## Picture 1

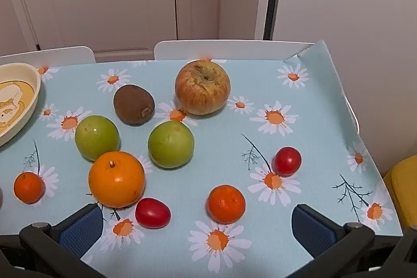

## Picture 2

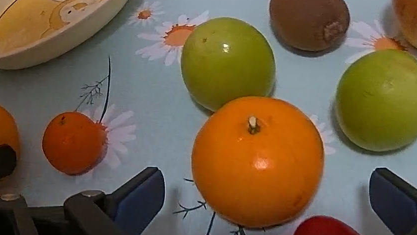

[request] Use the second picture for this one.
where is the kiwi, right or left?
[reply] Right.
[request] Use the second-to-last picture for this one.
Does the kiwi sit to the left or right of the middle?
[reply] Left.
